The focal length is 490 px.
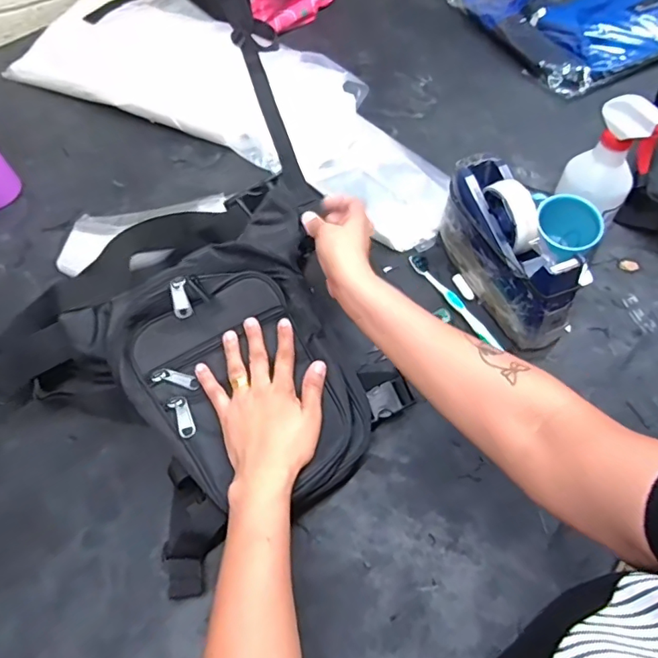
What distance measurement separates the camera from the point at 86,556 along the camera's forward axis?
47.8 centimetres

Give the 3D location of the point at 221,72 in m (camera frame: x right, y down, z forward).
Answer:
(-0.165, -0.398, 0.753)

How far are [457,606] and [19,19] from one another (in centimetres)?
117.4

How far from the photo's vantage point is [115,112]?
0.788 m

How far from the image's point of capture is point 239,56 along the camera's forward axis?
0.755 m

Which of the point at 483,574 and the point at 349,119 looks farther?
the point at 349,119

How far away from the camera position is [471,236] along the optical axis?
1.795 ft

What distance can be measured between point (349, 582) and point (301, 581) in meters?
0.042

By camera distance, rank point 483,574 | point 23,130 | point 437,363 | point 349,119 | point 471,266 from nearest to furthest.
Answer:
point 437,363
point 483,574
point 471,266
point 349,119
point 23,130

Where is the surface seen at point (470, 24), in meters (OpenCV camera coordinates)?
(0.266, -0.571, 0.869)

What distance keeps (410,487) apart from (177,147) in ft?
1.943

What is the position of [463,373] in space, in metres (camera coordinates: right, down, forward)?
(0.108, 0.035, 0.385)

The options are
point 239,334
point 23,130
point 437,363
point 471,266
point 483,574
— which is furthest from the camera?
point 23,130

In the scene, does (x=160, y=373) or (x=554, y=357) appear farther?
(x=554, y=357)

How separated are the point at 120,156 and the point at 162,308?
1.242 ft

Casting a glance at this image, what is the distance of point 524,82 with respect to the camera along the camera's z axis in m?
0.784

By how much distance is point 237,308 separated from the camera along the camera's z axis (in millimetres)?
510

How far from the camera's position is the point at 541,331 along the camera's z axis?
512mm

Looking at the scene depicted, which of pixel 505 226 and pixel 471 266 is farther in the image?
pixel 471 266

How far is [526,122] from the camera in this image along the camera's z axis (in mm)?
723

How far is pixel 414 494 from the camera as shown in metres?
0.478

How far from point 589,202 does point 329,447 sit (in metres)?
0.404

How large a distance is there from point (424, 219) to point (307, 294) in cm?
21.7
